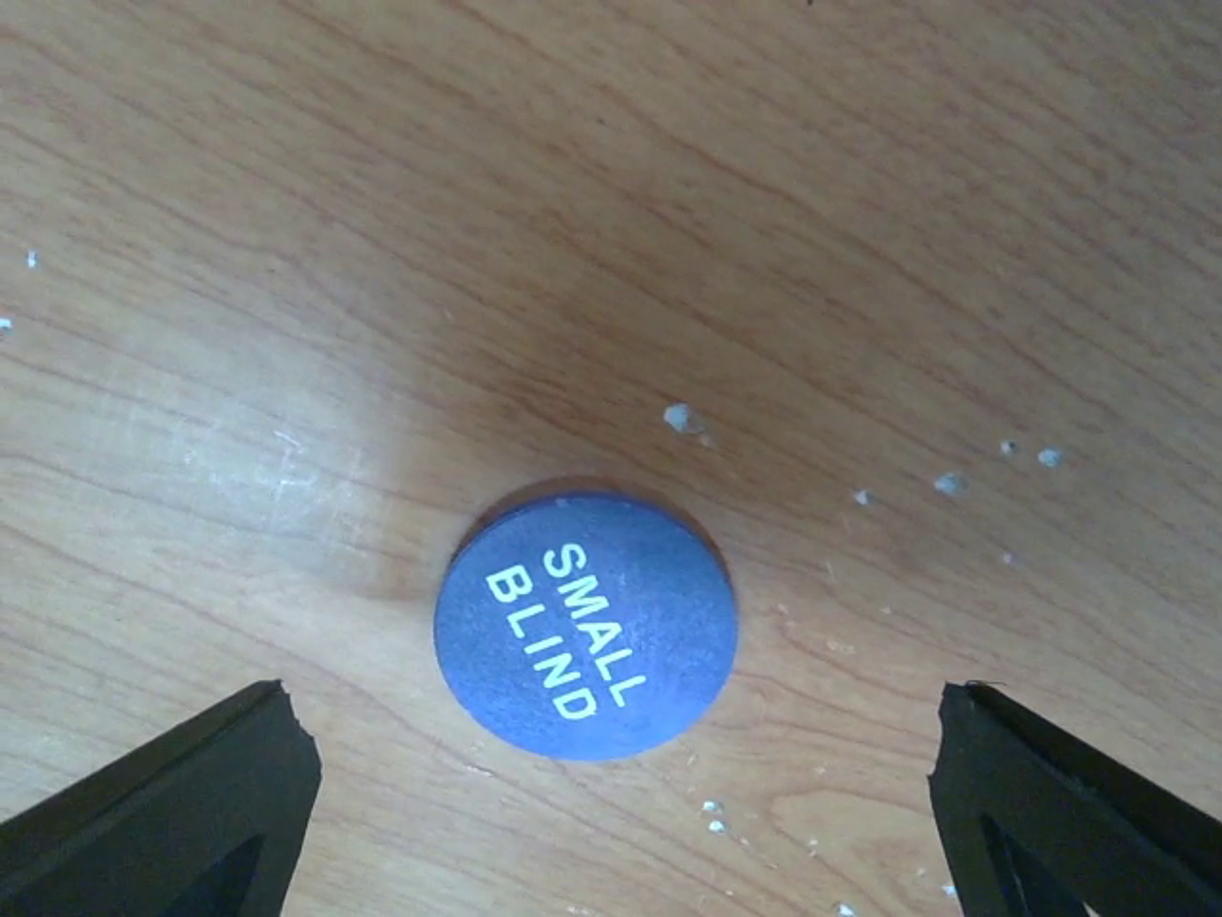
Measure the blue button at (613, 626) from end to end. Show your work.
Actual span ≈ 4.7 cm
Edges: (434, 626), (736, 626)
Span in pixels = 736 - 434 = 302 px
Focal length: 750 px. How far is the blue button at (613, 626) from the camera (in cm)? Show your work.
Distance from the camera = focal length · actual span / span in pixels = 750 · 4.7 / 302 = 11.7 cm
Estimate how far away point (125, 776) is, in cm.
6.5
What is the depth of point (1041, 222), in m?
0.100
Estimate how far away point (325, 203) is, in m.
0.098
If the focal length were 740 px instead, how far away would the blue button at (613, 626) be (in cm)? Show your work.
Distance from the camera = focal length · actual span / span in pixels = 740 · 4.7 / 302 = 11.5 cm
